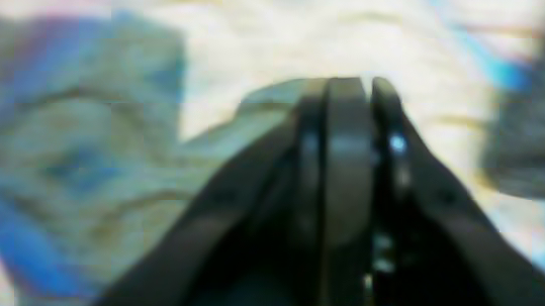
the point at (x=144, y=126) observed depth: 12.2cm.
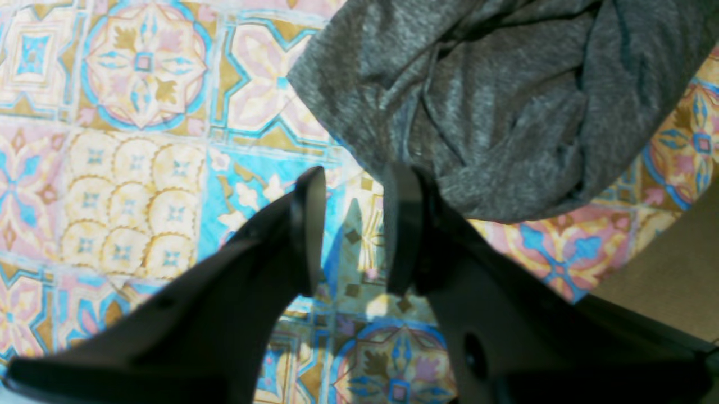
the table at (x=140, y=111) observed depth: 19.1cm.
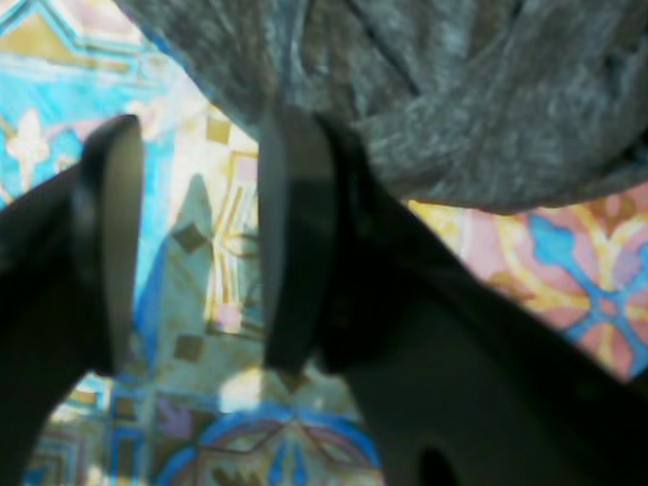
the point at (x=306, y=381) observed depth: 19.2cm.
